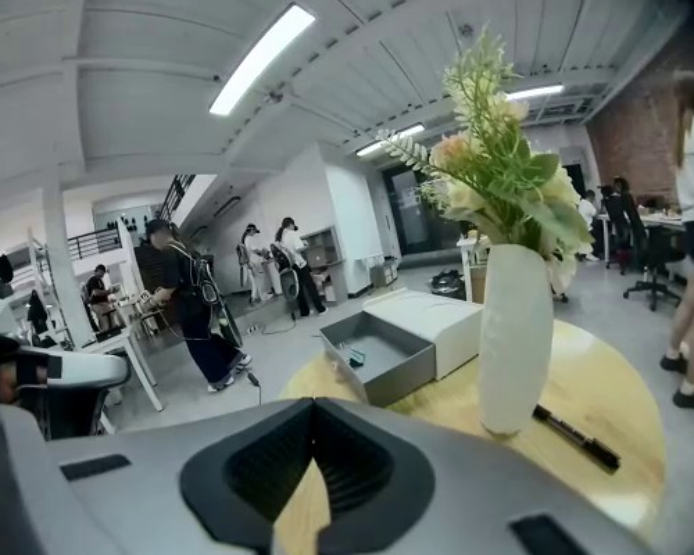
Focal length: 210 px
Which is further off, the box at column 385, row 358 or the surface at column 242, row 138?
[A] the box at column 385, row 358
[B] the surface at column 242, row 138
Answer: B
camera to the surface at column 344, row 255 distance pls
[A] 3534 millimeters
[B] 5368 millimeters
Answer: A
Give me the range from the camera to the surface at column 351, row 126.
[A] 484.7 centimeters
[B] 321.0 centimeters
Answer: B
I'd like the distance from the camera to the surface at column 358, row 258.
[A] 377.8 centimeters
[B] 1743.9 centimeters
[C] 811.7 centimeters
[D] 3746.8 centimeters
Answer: A
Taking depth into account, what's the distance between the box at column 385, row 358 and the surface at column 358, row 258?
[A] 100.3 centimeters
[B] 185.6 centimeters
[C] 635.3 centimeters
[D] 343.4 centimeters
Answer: D
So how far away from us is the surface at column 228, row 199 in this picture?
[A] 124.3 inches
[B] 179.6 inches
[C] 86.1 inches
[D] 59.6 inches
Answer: B
